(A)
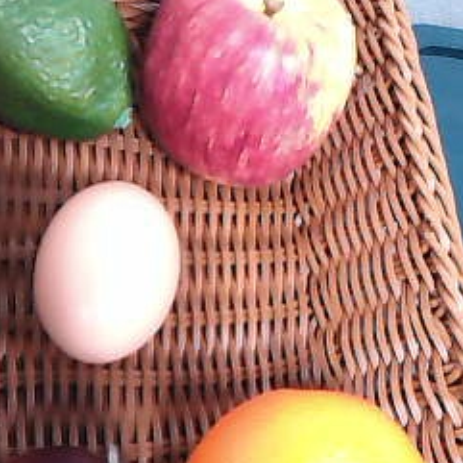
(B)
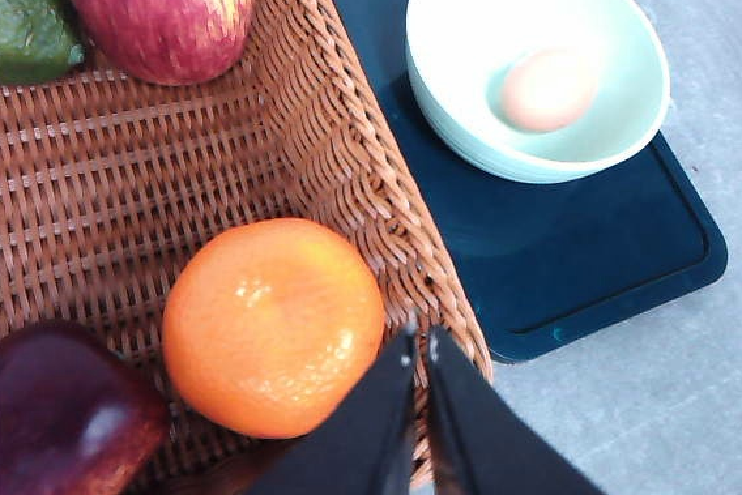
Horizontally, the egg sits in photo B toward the right.
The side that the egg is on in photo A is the left.
